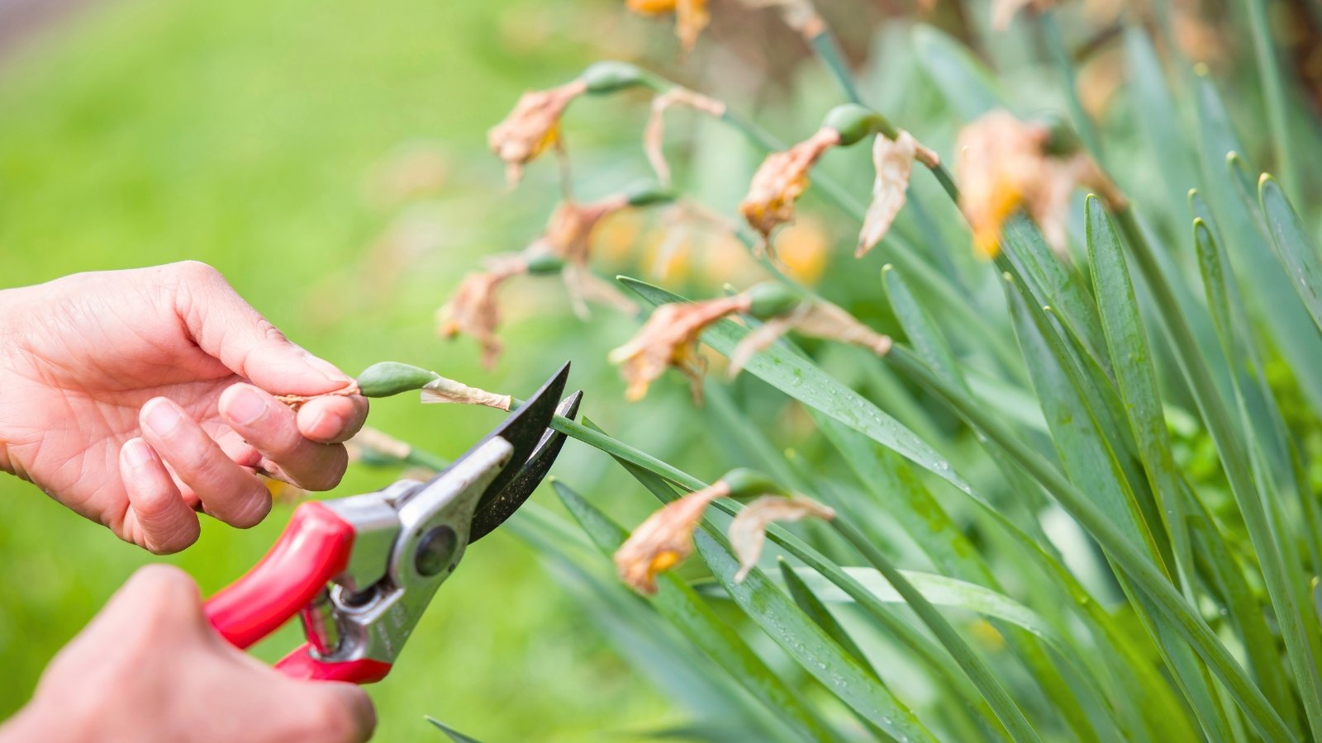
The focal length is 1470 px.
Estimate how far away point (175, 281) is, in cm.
57.3
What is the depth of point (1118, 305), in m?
0.50
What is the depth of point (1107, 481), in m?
0.52
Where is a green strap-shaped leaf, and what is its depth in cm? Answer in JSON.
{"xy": [1137, 376], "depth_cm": 49.9}
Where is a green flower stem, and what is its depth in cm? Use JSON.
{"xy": [1108, 545], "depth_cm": 46.4}
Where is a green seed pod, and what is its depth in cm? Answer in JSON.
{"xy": [393, 378], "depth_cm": 50.5}
